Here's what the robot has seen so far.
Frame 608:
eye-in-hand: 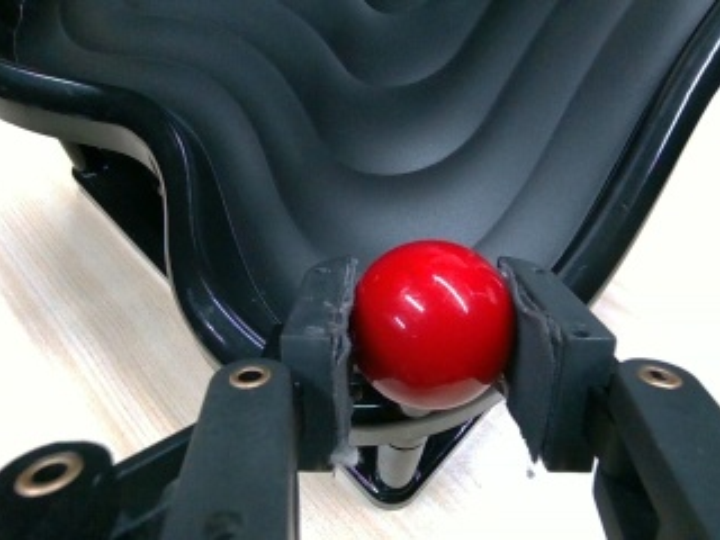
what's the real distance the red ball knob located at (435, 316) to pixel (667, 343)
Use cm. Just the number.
21.9
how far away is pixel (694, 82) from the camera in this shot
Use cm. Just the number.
11.4
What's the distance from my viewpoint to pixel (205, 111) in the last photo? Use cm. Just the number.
17.2
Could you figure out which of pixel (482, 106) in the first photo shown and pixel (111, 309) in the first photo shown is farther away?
pixel (111, 309) in the first photo shown
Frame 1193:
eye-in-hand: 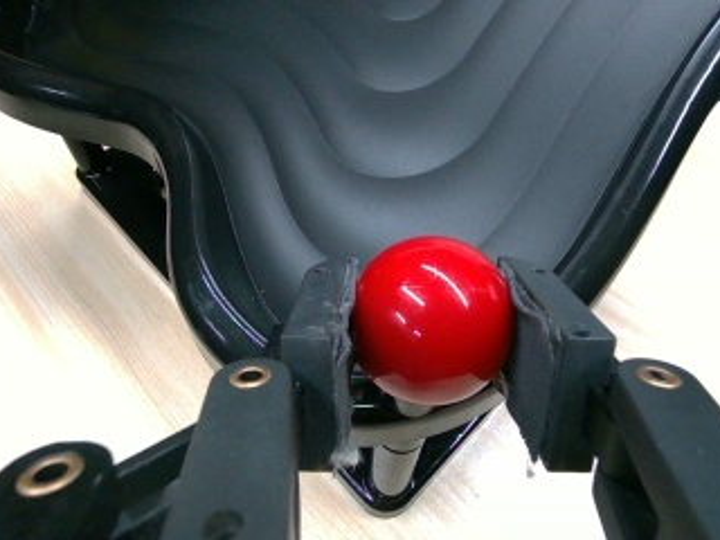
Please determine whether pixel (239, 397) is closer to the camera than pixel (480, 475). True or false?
True.
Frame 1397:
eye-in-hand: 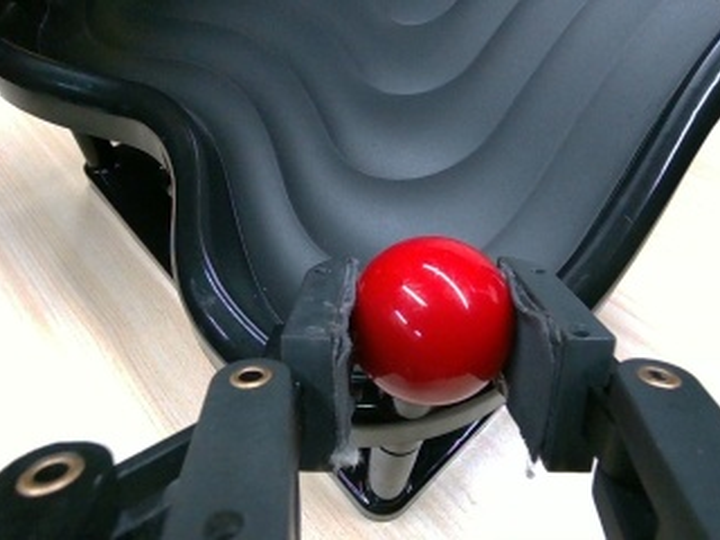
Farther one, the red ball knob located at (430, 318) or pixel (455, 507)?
pixel (455, 507)
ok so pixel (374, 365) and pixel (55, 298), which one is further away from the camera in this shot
pixel (55, 298)
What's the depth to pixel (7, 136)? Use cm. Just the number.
33.6
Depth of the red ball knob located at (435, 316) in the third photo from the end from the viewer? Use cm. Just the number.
7.8
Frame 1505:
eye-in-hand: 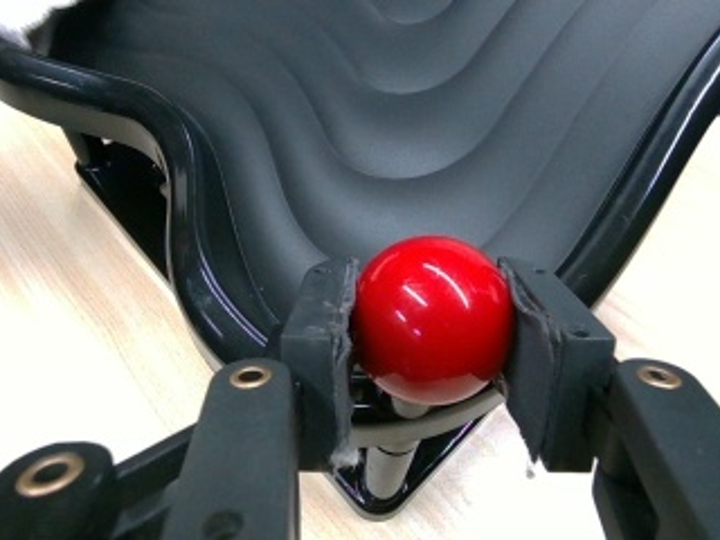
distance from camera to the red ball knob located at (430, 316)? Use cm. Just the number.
8.4
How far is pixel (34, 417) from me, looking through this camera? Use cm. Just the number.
21.9
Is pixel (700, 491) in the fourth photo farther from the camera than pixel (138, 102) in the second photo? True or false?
False.
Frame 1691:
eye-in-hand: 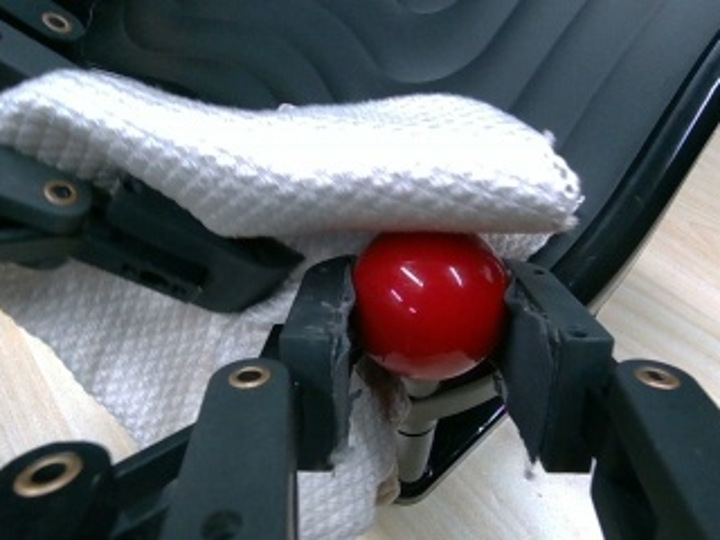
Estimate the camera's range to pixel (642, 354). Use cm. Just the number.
23.3
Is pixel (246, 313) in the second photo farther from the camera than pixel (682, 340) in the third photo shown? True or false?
False.
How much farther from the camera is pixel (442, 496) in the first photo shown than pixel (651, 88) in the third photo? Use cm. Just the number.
7.4
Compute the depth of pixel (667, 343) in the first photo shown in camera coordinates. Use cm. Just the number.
24.1
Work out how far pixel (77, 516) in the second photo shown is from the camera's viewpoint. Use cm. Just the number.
5.3
